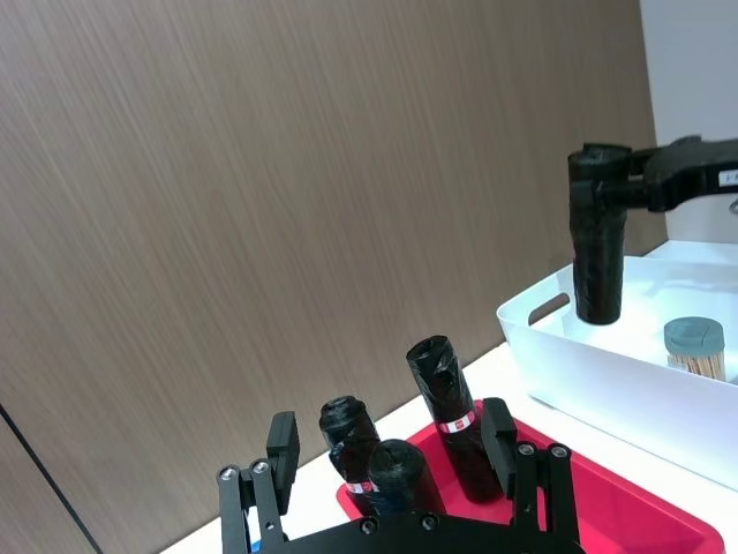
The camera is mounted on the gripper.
**How far is the spot at pixel [457, 398] from where the picture was taken in centimetres? Format: JSON**
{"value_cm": 40.4}

**From where this photo was taken, how far away is the spot at pixel [133, 291] in centimetres? Format: JSON**
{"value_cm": 46.6}

**From where the camera sits, does the spot at pixel [483, 200] lie nearer than the spot at pixel [549, 402]? Format: JSON**
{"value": false}

**farther from camera: the spot at pixel [669, 207] or the spot at pixel [285, 260]? Format: JSON**
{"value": "spot at pixel [285, 260]"}

**Estimate, in the real 3D scene, the distance from the spot at pixel [669, 207] to the spot at pixel [241, 233]. Use centimetres. Format: JSON**
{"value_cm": 40.5}

**Can you tell how far the spot at pixel [241, 233] is from the camera in centimetres? Format: JSON**
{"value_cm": 50.8}

**I want to know how far the spot at pixel [483, 200] is from the spot at pixel [133, 291]. Use centimetres. Format: JSON**
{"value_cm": 46.2}

**how far is it the spot at pixel [549, 402] to the spot at pixel [457, 398]
Use centimetres. Format: JSON**
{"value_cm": 18.4}

